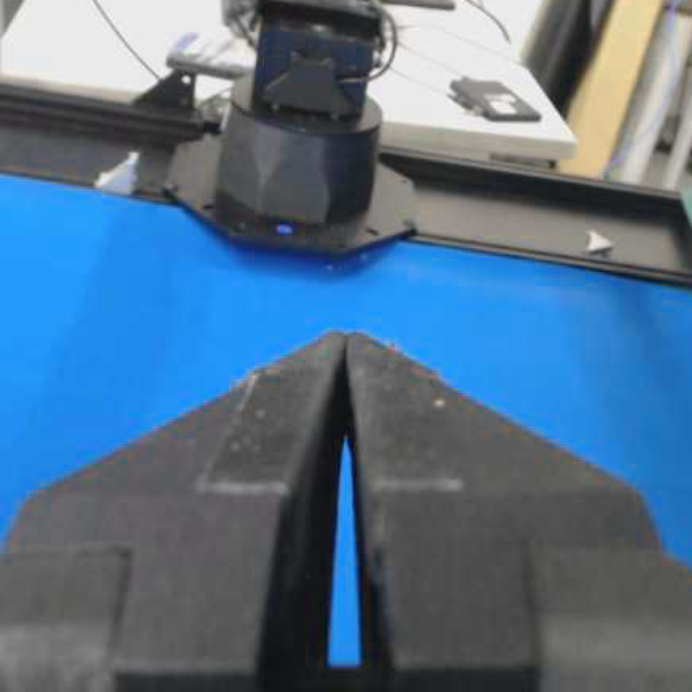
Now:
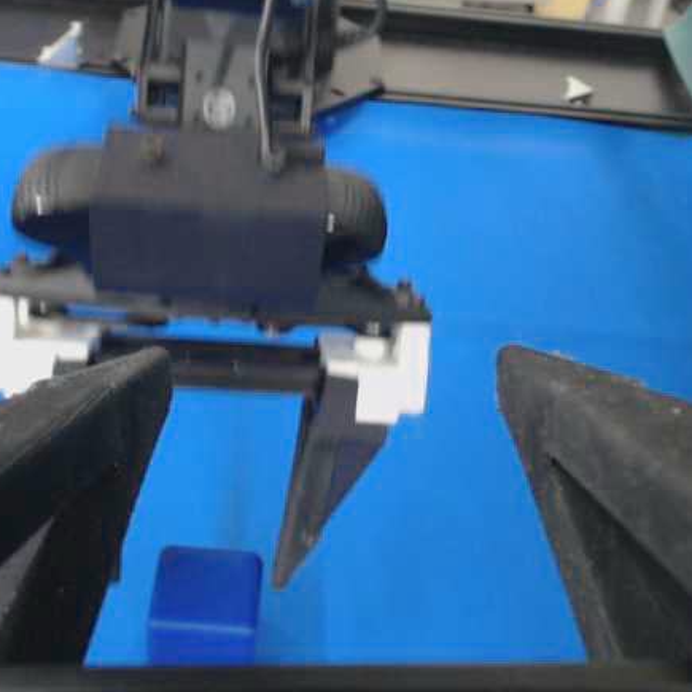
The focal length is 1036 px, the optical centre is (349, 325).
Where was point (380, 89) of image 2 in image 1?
[412, 231]
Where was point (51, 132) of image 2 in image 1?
[102, 251]
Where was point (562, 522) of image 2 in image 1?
moved
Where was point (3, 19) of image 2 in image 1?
[64, 145]
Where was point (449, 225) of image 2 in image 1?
[471, 362]
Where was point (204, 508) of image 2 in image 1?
hidden
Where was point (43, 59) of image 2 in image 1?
[100, 184]
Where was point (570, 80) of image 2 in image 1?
[591, 233]
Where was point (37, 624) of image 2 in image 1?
on the gripper
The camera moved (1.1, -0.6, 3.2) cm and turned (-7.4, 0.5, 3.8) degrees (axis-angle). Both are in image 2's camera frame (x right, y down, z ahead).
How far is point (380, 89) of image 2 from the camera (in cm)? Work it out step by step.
In image 1: (412, 231)
Lens distortion: small
Without the rotation = (412, 231) rotated by (7.4, -0.5, -3.8) degrees = (393, 90)
Shift in x = 393 - 380 = 13 px
Pixels from centre = 393 - 349 = 44 px
Depth = (focal length × move right - pixels from centre × move ahead) / shift = (1036 × 1.1 - 44 × 3.2) / 13 = (1139.6 - 140.8) / 13 = 998.8 / 13 = 76.8 cm
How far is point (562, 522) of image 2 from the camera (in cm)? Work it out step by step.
In image 1: it moved, so can't triangulate
Depth ≈ 13.7 cm
